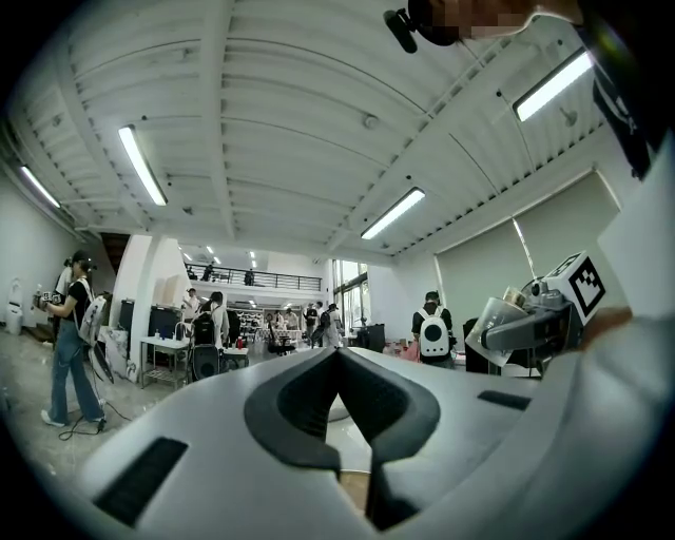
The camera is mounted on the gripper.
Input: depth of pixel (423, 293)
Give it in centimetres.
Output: 336cm
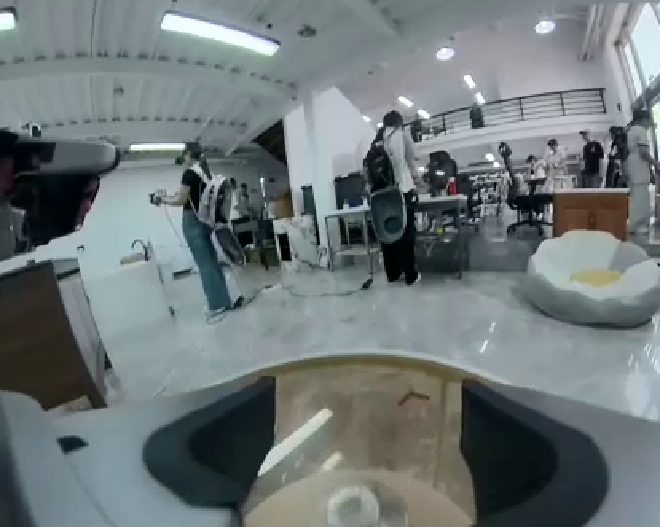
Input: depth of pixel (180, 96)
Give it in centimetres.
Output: 297cm
